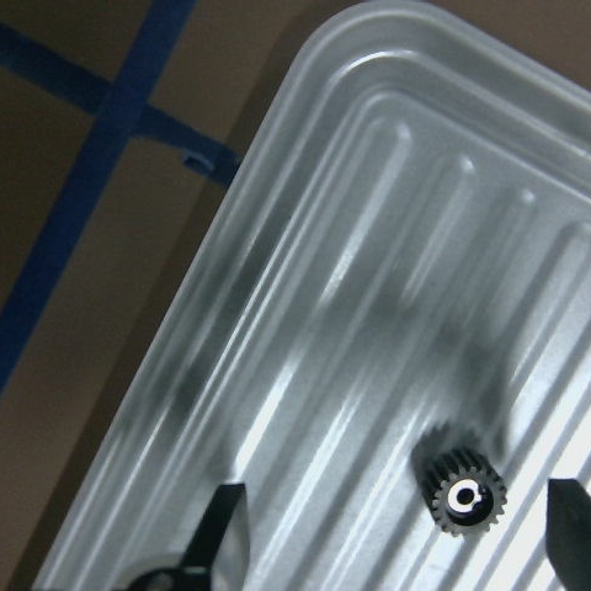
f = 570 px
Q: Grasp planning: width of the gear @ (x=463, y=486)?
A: 0.8 inches
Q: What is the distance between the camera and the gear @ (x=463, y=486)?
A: 6.1 inches
